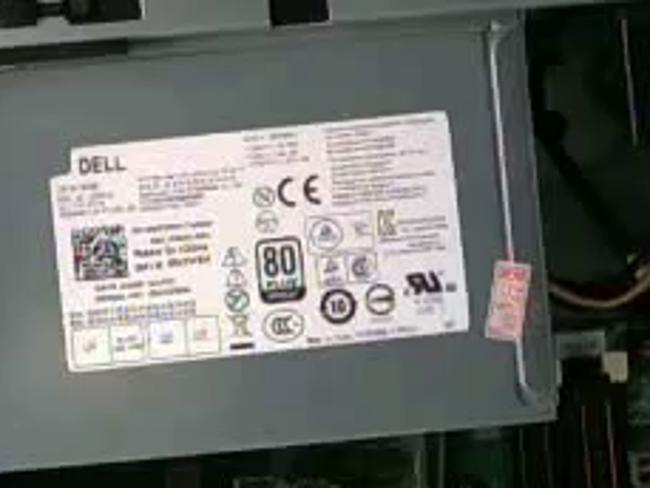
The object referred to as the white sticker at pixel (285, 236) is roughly 77 mm long.
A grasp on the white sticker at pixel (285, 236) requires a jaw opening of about 42 mm.
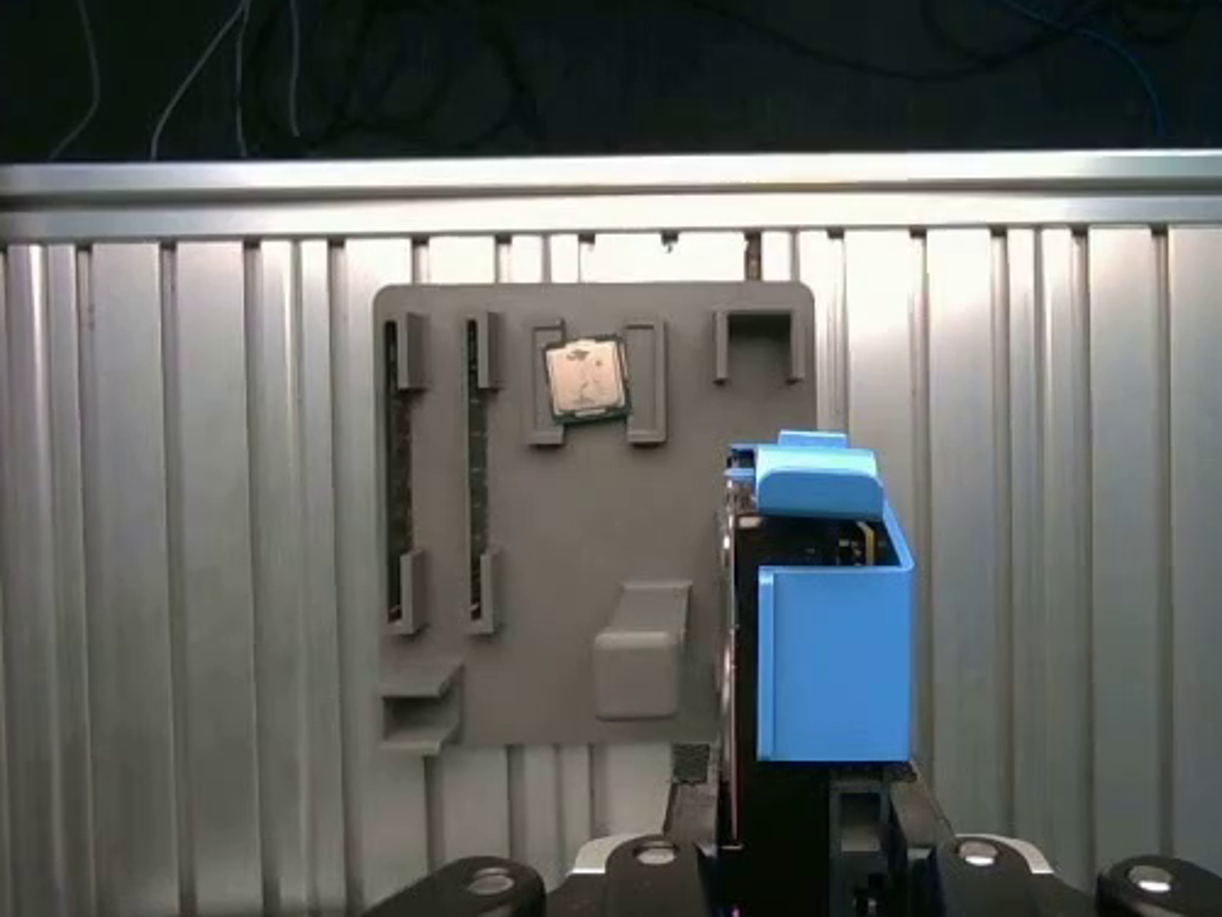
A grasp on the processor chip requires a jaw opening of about 35 mm.
